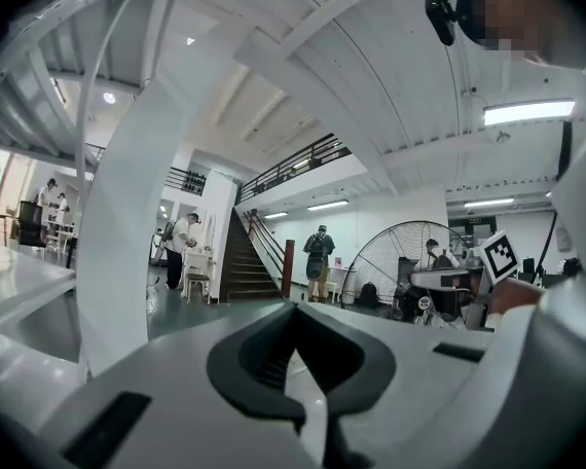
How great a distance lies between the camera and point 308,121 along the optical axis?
5.006 m

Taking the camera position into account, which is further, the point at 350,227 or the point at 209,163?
the point at 209,163

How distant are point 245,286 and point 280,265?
113.9cm

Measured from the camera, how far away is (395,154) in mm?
1935

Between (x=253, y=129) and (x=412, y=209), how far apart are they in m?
6.329

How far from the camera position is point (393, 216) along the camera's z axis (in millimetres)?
3006

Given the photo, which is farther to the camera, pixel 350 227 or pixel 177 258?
pixel 350 227

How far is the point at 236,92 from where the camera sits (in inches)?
155.57

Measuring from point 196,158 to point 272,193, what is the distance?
184.35 inches

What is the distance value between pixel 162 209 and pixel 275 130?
5493 mm

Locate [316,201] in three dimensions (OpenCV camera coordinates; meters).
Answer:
(0.676, -0.979, 4.395)

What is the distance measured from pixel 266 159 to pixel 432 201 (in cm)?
726.5

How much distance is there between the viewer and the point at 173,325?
131.3 centimetres

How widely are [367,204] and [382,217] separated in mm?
531

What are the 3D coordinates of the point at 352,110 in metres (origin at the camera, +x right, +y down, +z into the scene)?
(0.685, -1.434, 1.407)

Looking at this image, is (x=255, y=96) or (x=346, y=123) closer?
(x=346, y=123)

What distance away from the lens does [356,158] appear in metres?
2.399

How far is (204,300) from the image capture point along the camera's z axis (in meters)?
2.298

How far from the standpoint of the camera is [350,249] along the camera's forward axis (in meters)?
3.706

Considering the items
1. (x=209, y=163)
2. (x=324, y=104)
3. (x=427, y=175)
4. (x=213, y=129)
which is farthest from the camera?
(x=209, y=163)

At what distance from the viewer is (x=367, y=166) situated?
82.90 inches

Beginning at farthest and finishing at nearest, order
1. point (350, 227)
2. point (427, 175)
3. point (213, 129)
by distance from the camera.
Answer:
point (213, 129), point (350, 227), point (427, 175)

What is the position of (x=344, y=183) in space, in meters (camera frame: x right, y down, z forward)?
(1.007, -0.985, 2.798)
